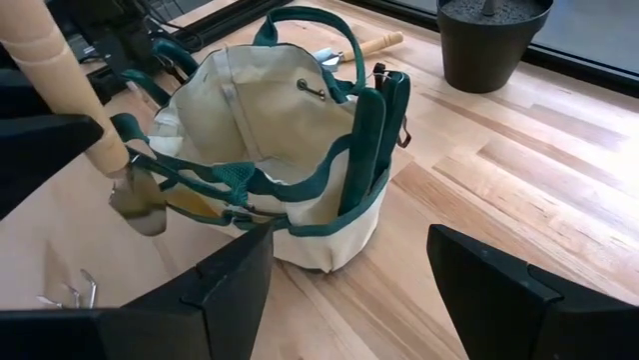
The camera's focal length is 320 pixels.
In this image, the bag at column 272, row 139 sits on the gripper's left.
The remaining forward travel before the fingers are even with the bag is 24 cm.
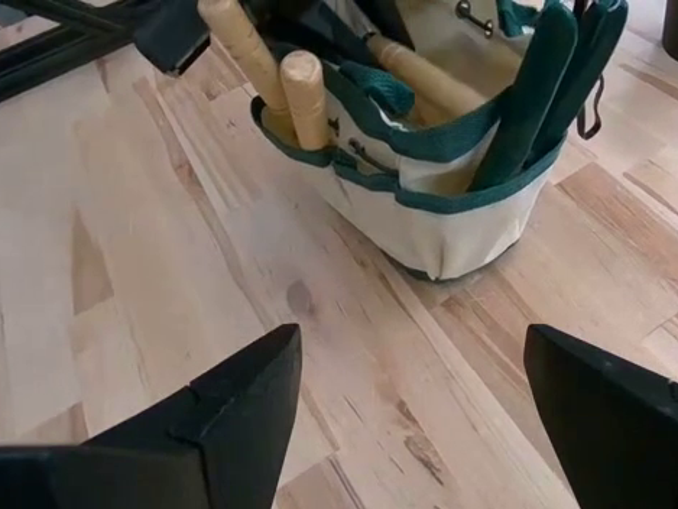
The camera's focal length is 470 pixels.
In this image, the wooden handle at column 302, row 71 sits on the gripper's left.
The remaining forward travel before the fingers are even with the wooden handle at column 302, row 71 is 11 cm.
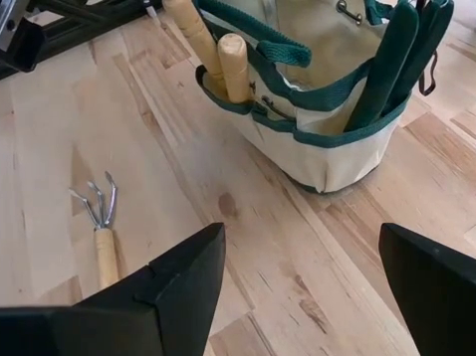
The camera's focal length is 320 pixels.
In this image, the bag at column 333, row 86 sits on the gripper's right.
The remaining forward travel before the fingers are even with the bag is 11 cm.
